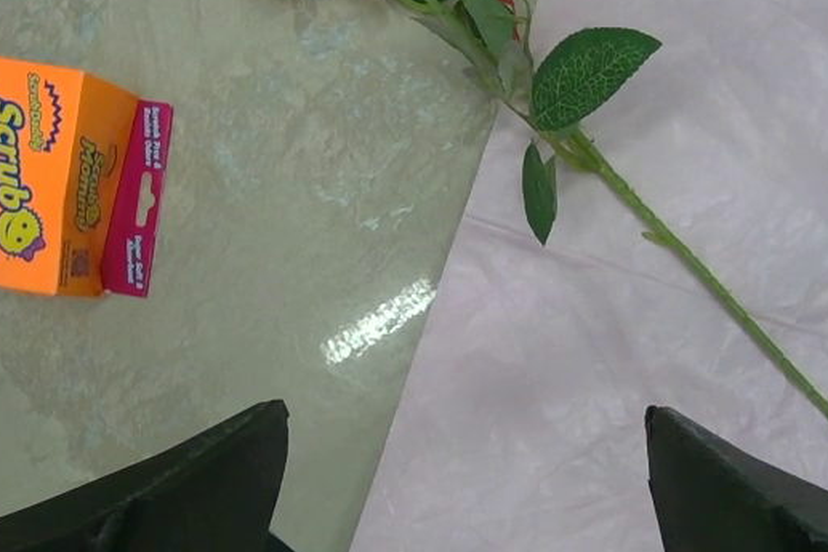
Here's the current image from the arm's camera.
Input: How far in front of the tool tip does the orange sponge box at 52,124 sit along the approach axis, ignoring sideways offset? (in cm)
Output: 17.0
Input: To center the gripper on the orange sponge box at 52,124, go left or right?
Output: left
